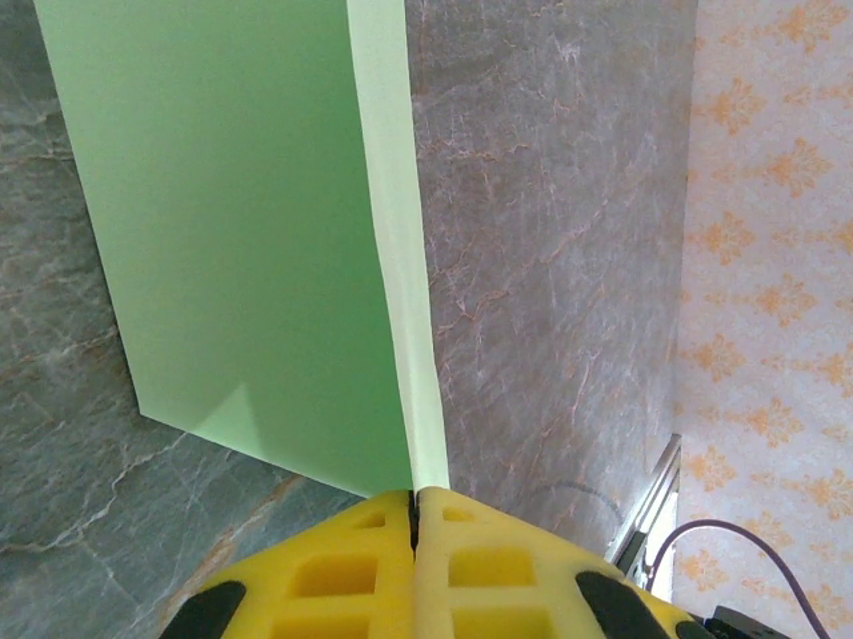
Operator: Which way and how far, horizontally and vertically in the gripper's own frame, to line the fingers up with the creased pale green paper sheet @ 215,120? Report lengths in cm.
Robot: The alignment correction needed for the creased pale green paper sheet @ 215,120 in the gripper's own frame is 3.1 centimetres left and 6.5 centimetres up.
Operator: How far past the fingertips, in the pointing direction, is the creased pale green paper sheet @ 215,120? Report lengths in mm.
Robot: Along where the gripper points, the separation between its tips and the creased pale green paper sheet @ 215,120 is 10 millimetres.
